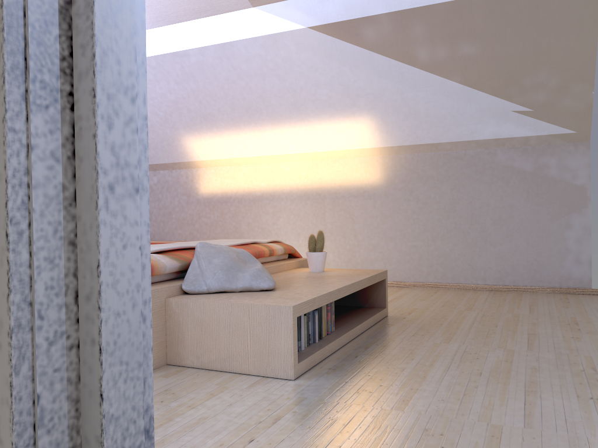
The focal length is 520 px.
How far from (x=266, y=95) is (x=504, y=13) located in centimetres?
211

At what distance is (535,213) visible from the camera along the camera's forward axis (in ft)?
14.3

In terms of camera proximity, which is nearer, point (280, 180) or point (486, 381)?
point (486, 381)

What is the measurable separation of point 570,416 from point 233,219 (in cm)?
425

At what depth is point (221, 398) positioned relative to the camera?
6.27 ft

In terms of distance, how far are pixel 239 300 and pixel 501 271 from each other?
9.80 feet

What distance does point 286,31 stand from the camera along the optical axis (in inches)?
168

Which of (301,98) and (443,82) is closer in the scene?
(443,82)

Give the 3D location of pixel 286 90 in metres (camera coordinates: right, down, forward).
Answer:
(-0.11, -1.21, 4.68)

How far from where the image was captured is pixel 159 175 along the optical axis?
5.98 m

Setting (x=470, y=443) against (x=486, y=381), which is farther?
(x=486, y=381)

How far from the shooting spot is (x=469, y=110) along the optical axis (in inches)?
169

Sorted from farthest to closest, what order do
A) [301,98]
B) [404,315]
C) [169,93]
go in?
1. [169,93]
2. [301,98]
3. [404,315]

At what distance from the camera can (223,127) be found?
17.1 ft

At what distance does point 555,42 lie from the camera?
3.72 meters

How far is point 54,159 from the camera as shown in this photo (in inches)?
23.1

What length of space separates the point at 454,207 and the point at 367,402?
10.2ft

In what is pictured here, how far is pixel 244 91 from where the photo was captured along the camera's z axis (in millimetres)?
4830

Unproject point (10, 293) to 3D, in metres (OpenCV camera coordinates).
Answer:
(-0.30, 0.07, 0.54)

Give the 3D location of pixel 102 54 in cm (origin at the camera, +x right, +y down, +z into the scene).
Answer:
(-23, -20, 61)

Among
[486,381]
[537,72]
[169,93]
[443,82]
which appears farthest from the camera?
[169,93]

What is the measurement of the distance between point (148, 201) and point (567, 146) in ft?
14.2

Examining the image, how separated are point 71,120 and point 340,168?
14.8ft
